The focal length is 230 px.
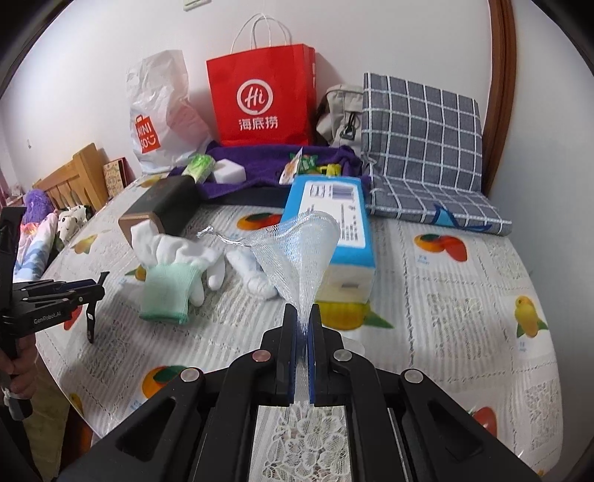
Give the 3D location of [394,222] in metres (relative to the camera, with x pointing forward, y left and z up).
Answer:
(0.306, -0.132, 0.042)

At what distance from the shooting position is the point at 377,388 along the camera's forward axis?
0.056 meters

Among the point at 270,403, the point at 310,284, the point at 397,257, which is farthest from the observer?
the point at 397,257

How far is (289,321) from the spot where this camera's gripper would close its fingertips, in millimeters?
31

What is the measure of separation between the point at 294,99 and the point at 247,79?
115 millimetres

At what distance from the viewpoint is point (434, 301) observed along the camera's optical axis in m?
0.208

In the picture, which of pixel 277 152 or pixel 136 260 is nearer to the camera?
pixel 136 260

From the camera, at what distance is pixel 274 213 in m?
0.333

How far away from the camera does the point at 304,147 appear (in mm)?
460

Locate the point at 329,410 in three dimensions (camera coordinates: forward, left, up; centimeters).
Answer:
(14.2, -2.1, -12.0)

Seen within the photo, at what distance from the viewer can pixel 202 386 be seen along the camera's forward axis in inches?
2.29

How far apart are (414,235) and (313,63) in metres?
0.441

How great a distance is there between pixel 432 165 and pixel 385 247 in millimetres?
241

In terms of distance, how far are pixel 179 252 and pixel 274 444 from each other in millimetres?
204

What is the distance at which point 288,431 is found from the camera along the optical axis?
13.1cm

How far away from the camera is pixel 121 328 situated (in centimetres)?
18.9

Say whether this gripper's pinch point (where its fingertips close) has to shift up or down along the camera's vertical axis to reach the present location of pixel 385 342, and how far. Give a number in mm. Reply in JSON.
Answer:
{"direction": "down", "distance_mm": 44}

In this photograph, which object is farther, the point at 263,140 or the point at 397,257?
the point at 263,140

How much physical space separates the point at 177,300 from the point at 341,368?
0.582 ft

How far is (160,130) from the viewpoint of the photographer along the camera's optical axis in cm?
40.5

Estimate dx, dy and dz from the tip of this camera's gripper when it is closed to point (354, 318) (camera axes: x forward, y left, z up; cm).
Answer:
(7.3, -4.8, -2.5)

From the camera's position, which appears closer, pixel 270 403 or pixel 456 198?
pixel 270 403

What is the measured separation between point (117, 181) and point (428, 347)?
3.664ft

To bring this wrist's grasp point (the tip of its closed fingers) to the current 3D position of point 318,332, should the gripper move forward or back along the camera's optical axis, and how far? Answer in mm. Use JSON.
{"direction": "back", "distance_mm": 42}

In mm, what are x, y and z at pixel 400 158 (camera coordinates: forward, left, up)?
(373, -185, 176)

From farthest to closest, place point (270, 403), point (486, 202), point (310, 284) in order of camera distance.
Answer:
point (486, 202) > point (310, 284) > point (270, 403)

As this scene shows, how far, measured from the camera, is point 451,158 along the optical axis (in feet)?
1.161
